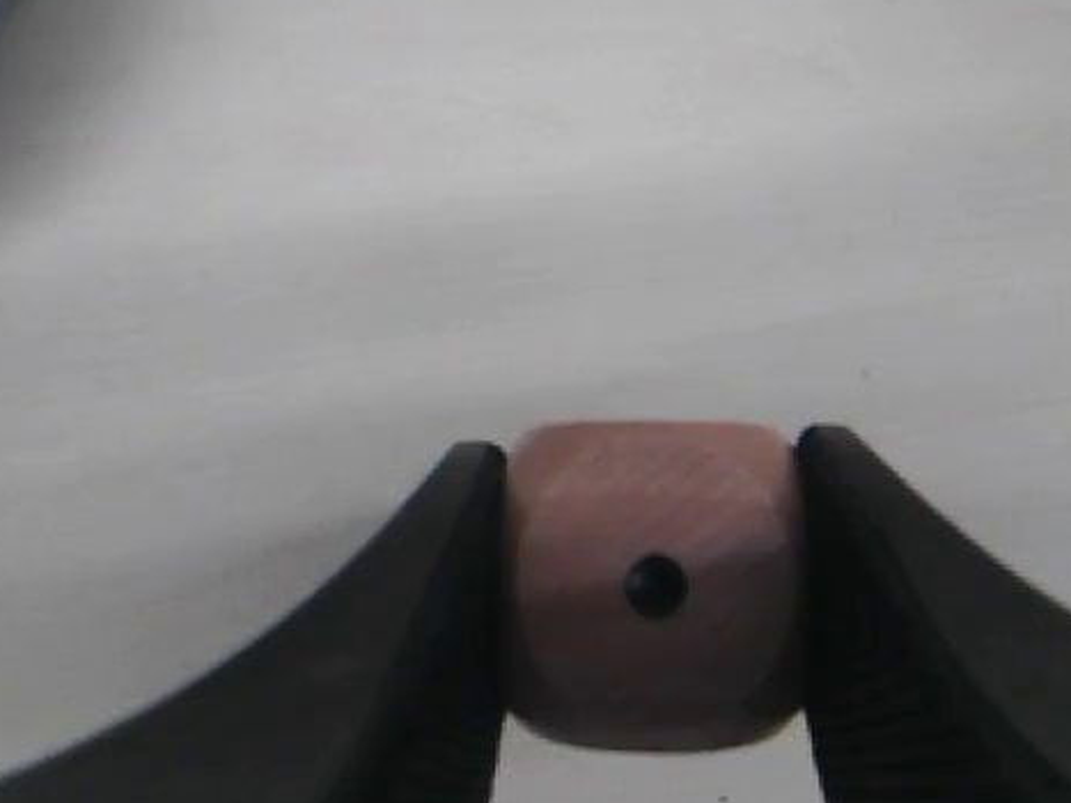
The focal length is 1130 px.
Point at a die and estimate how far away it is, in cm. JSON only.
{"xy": [650, 531], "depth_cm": 10.1}
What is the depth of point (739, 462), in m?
0.104
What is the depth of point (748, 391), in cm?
22.0
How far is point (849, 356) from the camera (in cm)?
22.3
